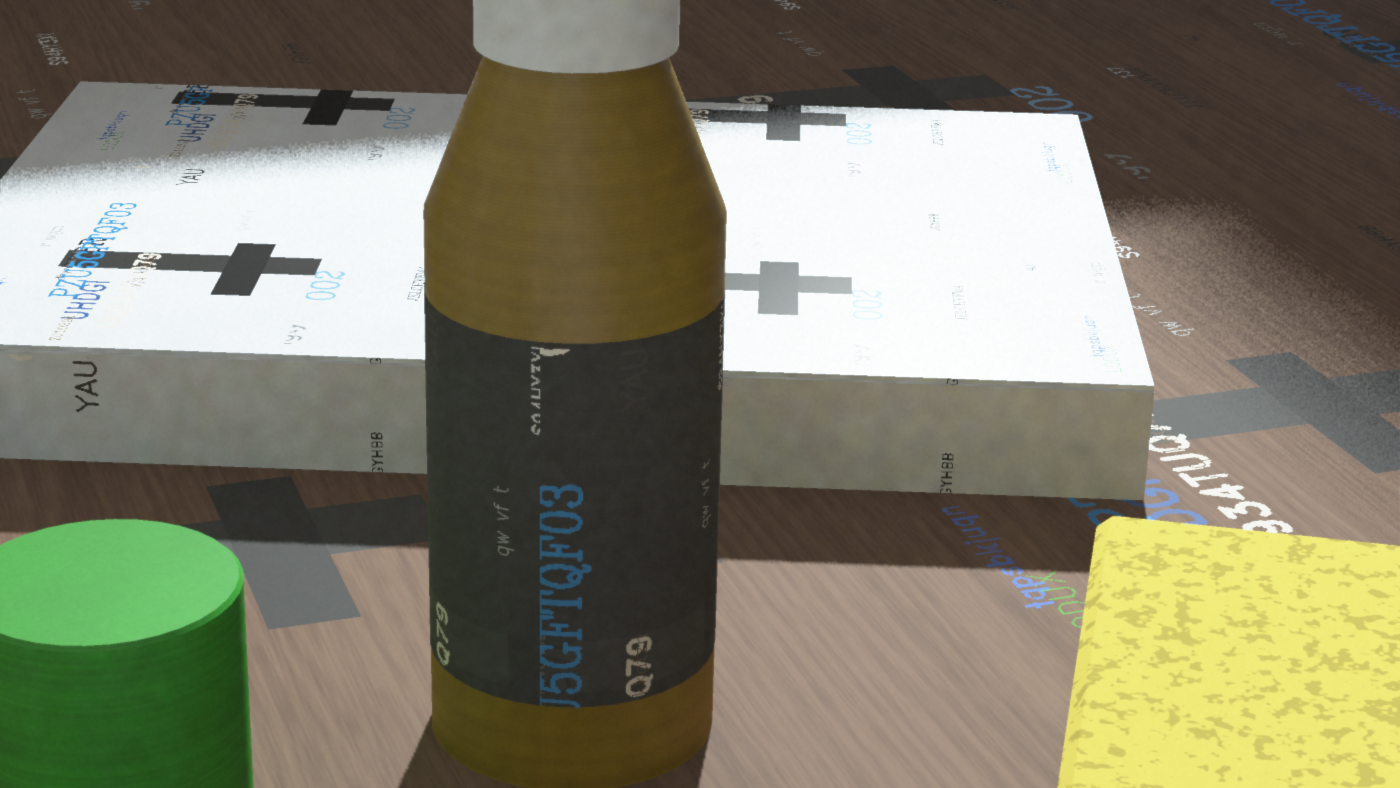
1. What distance separates the bottle at (573, 402) from the camera? Give it in cm. Round it. Leave out the unit.
41
2. Farther one, the spot at pixel (582, 353) or the spot at pixel (136, 230)?
spot at pixel (136, 230)
3. how far away is the spot at pixel (84, 213) from the bottle at (573, 402)
Give it in cm. Round it. Leave out the unit.
23
4. the spot at pixel (120, 326) further from lens than the spot at pixel (1183, 561)
Reply YES or NO.
YES
5. From the camera, how far is the spot at pixel (84, 213)? Give it in cm. Round it. Leave out the unit.
60
6. Can you tell how far the spot at pixel (101, 686) is from the camera? Give it in cm. Round it. Leave out the unit.
38
